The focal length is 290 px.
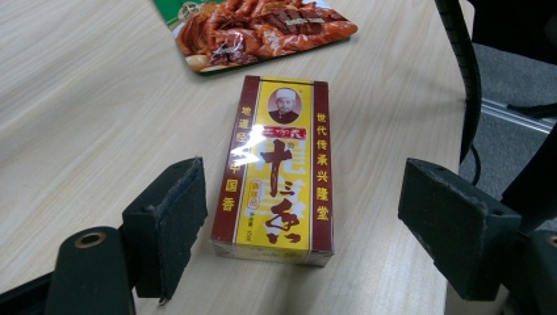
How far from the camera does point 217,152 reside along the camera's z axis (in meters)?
0.19

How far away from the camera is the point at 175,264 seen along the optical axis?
73 mm

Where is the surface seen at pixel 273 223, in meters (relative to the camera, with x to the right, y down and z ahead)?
(-0.002, 0.032, 0.138)

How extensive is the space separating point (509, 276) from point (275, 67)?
0.701ft

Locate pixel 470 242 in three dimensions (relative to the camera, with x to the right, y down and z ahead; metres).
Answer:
(0.045, 0.020, 0.067)

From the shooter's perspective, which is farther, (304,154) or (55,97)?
(55,97)

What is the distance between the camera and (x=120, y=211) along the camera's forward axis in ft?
0.53

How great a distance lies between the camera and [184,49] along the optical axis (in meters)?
0.24

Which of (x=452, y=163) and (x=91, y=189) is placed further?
(x=452, y=163)

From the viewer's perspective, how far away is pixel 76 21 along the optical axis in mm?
265

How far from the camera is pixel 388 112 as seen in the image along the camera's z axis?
8.65 inches

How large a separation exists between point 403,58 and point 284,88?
0.452 ft

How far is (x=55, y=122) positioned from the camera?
0.643 ft

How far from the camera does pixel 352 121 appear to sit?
21.2 cm

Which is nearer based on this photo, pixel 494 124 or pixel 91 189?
pixel 91 189

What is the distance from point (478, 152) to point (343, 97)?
3.546 ft

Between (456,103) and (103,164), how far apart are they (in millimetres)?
265

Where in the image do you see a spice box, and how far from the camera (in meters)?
[276,163], 0.158 meters
